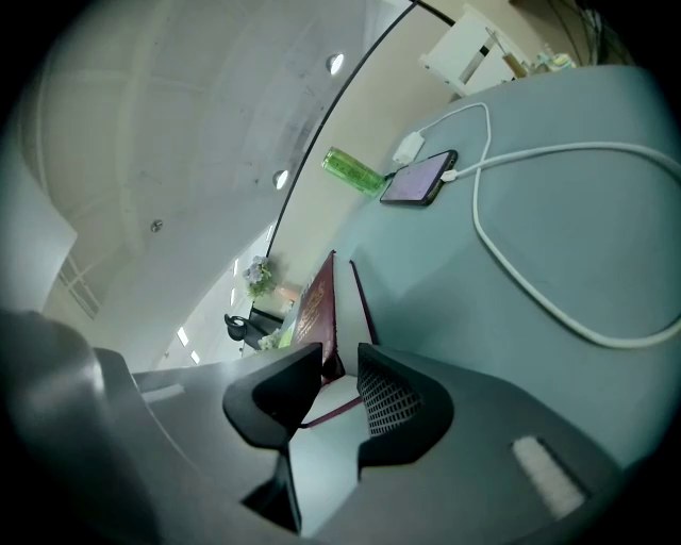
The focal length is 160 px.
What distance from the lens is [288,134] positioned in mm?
3971

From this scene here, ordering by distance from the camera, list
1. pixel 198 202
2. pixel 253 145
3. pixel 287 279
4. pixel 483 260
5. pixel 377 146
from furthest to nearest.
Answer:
1. pixel 253 145
2. pixel 198 202
3. pixel 287 279
4. pixel 377 146
5. pixel 483 260

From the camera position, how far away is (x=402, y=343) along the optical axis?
108mm

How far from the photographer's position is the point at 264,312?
1.033 metres

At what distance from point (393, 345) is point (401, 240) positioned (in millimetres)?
114

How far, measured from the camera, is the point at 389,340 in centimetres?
12.1

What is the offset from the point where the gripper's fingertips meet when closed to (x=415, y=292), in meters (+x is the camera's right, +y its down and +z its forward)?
(0.067, -0.031, 0.015)

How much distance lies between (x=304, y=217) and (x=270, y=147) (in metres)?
4.710

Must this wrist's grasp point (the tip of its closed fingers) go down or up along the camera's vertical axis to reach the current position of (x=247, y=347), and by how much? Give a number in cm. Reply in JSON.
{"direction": "down", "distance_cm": 78.2}

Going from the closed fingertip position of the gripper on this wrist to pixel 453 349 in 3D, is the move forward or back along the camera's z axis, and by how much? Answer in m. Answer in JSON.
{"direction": "back", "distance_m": 0.034}

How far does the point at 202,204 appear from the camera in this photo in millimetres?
2677

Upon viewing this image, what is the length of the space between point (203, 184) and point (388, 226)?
3967 millimetres

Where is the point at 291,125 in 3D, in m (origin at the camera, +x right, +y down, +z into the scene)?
(-1.515, -4.193, 3.761)

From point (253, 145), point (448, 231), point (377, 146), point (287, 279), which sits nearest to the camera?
point (448, 231)

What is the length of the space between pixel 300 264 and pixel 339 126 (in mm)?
613

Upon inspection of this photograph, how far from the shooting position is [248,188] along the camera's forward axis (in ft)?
12.527

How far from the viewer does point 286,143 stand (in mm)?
4130

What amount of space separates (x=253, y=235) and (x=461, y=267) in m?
4.469

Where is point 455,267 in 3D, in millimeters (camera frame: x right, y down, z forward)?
(78, 2, 96)

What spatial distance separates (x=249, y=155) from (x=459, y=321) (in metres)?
4.775

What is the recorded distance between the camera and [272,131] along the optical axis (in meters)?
3.337

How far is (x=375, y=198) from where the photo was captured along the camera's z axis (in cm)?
35.9

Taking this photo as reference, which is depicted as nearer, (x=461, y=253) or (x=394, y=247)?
(x=461, y=253)

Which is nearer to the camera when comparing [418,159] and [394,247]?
[394,247]

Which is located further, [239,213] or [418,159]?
[239,213]

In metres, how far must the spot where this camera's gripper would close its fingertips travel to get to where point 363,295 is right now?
0.088

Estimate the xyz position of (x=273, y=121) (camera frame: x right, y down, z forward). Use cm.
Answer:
(-175.6, -372.3, 313.7)
